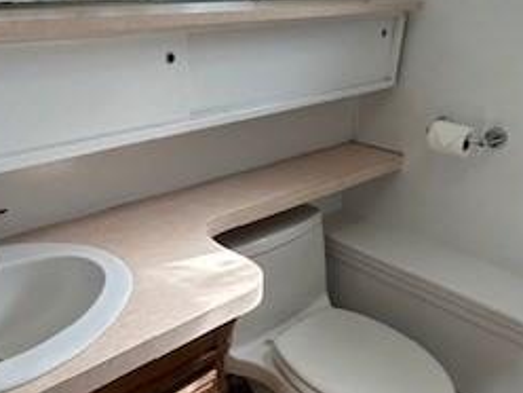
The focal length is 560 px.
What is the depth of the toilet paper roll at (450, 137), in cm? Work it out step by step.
Edges: (425, 137), (474, 137)
Actual size ≈ 13.6 cm
Apparent size = 474 - 425 = 49 px
Distance = focal length · actual size / apparent size = 560 · 13.6 / 49 = 155.4 cm
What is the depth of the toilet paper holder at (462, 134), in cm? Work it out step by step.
Edges: (426, 131), (507, 143)
Actual size ≈ 22.7 cm
Apparent size = √((507 - 426)² + (143 - 131)²) = 82 px
Distance = focal length · actual size / apparent size = 560 · 22.7 / 82 = 155.0 cm
